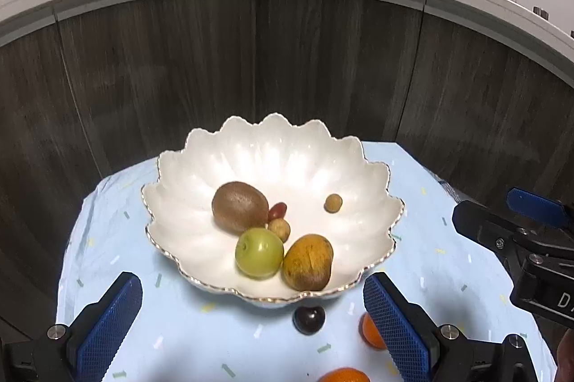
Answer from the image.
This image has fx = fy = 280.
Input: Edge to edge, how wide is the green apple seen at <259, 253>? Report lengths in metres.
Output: It's about 0.047 m across.
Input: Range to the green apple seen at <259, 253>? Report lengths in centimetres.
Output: The green apple seen at <259, 253> sits about 25.1 cm away.
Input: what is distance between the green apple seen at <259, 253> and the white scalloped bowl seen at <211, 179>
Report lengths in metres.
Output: Looks like 0.151 m.
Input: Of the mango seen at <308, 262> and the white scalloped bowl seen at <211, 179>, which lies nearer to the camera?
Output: I'd say the mango.
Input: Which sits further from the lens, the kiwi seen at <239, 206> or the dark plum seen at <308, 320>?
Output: The kiwi.
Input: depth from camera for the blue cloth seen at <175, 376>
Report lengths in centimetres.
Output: Close to 20.0 cm.
